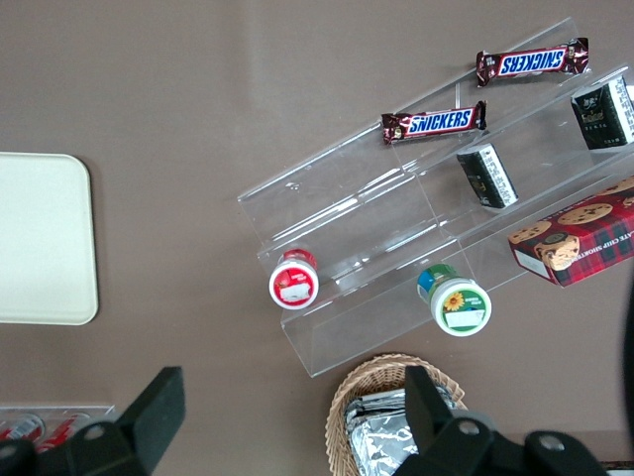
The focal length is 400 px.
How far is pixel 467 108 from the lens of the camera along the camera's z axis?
51.1cm

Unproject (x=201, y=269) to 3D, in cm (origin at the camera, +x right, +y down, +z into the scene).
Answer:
(-18.0, 5.1, 58.1)

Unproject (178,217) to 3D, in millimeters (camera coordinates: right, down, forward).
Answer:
(-208, -25, 568)

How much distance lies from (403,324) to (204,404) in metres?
0.346

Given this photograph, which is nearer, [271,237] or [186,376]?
[271,237]

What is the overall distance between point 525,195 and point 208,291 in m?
0.477

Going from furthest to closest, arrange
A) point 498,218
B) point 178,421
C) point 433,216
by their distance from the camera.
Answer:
point 433,216 > point 498,218 > point 178,421

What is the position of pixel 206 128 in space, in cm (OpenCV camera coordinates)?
(-16.2, -14.8, 54.7)

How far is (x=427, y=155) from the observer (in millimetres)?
550

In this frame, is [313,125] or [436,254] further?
[313,125]

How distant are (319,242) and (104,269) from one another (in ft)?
1.046

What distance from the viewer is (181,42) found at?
529 mm

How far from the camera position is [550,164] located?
0.554 metres

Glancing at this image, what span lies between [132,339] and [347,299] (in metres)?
0.337

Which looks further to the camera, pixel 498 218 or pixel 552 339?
pixel 552 339

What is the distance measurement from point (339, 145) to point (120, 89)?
12.13 inches

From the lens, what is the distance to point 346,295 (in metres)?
0.531

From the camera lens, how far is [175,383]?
13.2cm

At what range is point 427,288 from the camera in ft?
1.303

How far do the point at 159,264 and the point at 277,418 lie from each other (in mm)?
302

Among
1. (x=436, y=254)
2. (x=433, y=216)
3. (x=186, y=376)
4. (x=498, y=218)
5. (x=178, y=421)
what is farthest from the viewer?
(x=186, y=376)

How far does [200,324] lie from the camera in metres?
0.597

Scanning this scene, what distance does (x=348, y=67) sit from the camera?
536mm
